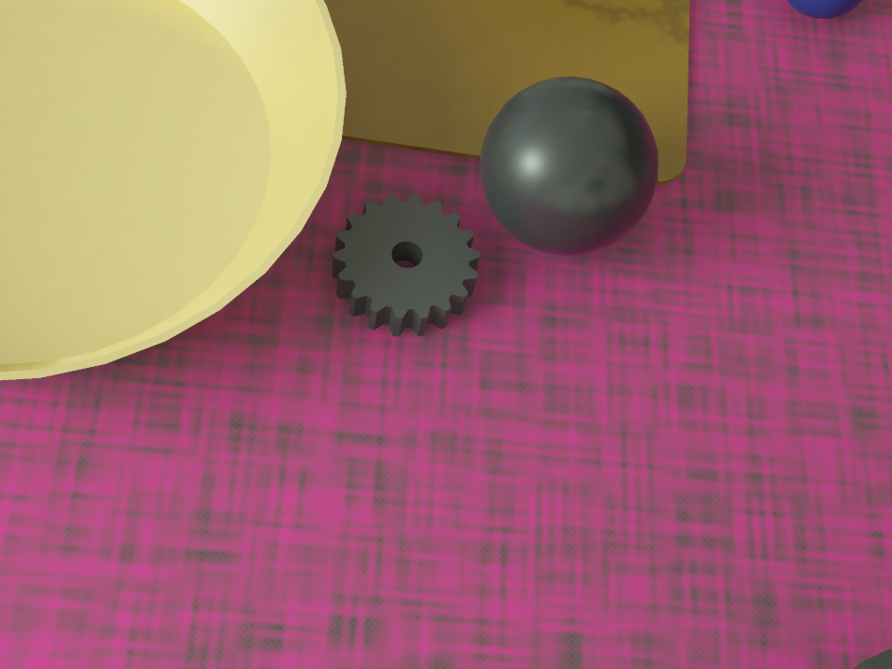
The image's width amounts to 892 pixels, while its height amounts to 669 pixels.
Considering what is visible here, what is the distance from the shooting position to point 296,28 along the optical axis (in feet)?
1.843

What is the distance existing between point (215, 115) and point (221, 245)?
60 millimetres

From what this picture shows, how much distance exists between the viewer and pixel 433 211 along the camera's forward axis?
1.818ft

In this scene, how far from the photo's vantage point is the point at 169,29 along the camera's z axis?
590mm

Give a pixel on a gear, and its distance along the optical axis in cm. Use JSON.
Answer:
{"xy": [396, 284], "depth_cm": 53.7}

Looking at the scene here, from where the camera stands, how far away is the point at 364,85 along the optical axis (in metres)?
0.593

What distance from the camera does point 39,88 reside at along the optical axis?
0.569 metres

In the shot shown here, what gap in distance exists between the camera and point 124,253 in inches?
21.22

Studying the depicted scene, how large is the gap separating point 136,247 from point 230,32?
0.347ft

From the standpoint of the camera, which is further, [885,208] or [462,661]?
[885,208]

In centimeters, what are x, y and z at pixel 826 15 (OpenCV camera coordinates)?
(16.3, -13.7, 62.5)

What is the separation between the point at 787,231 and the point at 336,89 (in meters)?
0.191

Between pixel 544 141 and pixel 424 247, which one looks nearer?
pixel 544 141

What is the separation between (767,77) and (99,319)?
29.9cm

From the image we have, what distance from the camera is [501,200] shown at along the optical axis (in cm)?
52.9

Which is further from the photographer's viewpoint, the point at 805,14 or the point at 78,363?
the point at 805,14

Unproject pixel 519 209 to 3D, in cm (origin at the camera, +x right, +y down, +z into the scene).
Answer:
(2.7, -4.5, 52.4)

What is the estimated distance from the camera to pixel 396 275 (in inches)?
21.22
